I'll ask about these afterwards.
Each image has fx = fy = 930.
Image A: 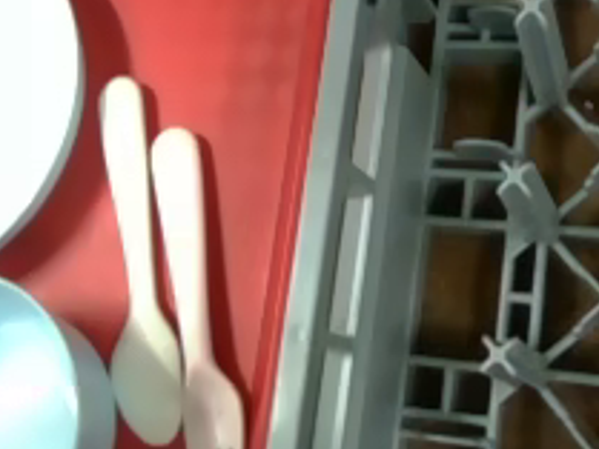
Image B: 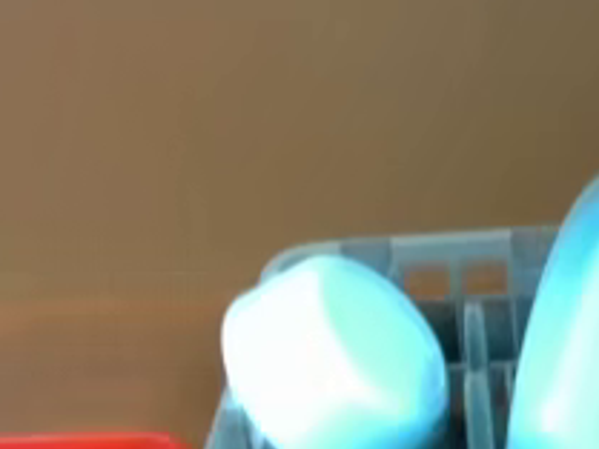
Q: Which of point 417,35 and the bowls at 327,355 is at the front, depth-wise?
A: the bowls at 327,355
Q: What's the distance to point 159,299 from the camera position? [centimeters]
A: about 70 cm
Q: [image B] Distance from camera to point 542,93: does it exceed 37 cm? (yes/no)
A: yes
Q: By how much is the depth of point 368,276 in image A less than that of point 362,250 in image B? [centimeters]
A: 22 cm
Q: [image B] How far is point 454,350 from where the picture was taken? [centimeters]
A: about 54 cm
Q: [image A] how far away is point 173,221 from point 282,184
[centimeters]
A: about 5 cm
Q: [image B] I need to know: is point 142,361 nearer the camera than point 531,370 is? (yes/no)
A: no
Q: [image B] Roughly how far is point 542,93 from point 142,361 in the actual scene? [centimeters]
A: about 32 cm
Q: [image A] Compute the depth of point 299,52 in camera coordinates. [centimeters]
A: about 40 cm
